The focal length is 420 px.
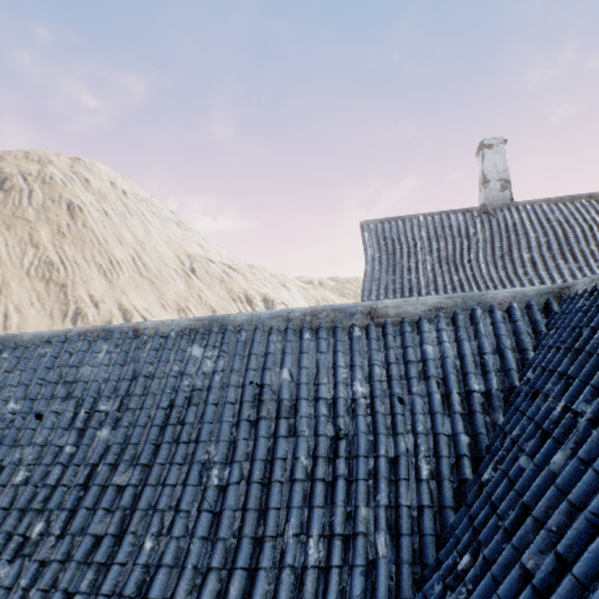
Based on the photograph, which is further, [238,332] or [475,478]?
[238,332]

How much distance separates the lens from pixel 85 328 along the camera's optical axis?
5.51 metres

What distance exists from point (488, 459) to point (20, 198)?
8677 centimetres

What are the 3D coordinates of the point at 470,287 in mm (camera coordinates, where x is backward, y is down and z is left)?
(-11569, -332, -4882)

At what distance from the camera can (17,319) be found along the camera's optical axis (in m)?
52.6

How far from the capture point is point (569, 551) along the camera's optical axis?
1711mm

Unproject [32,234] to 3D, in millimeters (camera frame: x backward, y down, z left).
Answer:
(-66956, -9481, 39831)

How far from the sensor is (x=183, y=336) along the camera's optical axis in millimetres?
5064

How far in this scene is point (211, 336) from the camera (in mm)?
4954

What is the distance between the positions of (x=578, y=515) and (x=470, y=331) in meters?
2.49

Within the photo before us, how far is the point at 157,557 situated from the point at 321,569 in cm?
142

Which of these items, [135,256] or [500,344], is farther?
[135,256]

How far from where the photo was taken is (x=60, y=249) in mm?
66431

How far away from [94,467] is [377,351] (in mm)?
3059

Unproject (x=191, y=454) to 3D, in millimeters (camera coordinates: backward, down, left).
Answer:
(-4083, 1512, 1030)

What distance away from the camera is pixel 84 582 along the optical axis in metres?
3.45

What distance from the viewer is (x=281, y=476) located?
3.65m

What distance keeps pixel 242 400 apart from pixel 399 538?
1944mm

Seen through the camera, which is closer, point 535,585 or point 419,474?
point 535,585

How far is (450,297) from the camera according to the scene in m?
4.43

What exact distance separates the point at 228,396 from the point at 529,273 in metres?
10.3

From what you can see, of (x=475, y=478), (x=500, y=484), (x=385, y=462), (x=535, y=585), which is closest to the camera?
(x=535, y=585)

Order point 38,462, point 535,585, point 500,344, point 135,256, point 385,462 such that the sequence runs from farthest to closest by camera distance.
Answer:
point 135,256 → point 38,462 → point 500,344 → point 385,462 → point 535,585
